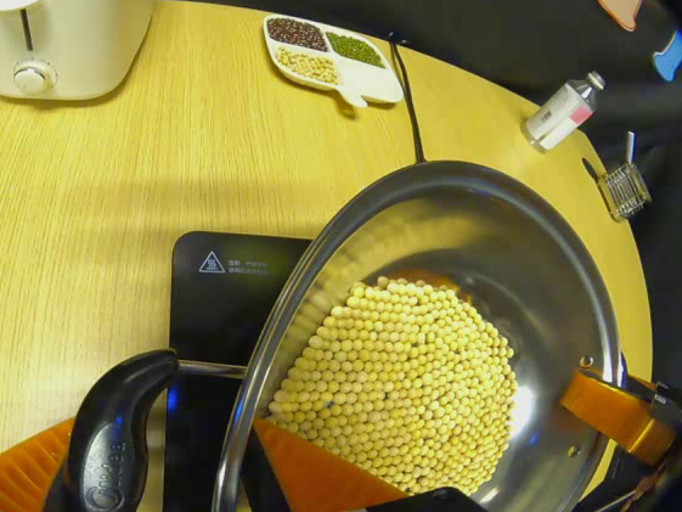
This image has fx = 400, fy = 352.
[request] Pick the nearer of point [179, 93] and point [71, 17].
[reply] point [71, 17]
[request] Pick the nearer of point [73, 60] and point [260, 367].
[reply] point [260, 367]
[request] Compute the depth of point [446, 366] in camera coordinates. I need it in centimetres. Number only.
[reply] 22.3
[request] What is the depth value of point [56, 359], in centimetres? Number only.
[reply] 17.4
